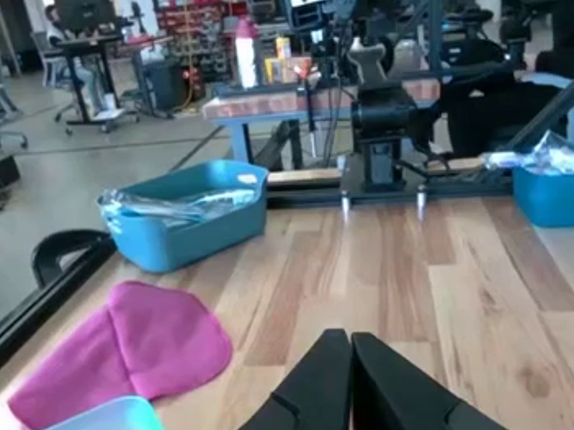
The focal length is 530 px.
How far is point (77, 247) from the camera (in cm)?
69.0
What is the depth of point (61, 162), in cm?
503.5
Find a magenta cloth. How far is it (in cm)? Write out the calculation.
Pixel: (151, 347)
Edges: (39, 367), (216, 320)
Size in the image = √((216 - 39)² + (367 - 320)²) = 183 px
True size ≈ 16.4 cm
Depth = focal length · true size / size in the image = 530 · 16.4 / 183 = 47.5 cm
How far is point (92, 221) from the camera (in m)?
3.556
